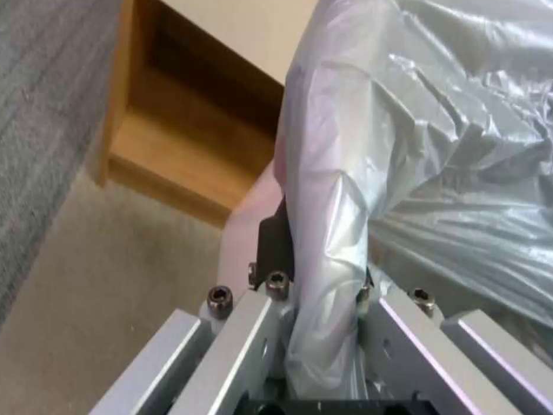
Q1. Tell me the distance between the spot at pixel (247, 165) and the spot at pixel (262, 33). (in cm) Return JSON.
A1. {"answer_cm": 27.2}

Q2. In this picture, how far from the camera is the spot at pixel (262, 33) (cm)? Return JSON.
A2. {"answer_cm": 32.1}

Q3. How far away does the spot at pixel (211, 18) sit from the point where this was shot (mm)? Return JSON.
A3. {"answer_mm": 312}

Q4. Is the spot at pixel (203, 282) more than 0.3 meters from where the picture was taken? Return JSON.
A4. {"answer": true}

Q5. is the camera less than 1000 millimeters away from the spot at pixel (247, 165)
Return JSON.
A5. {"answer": true}

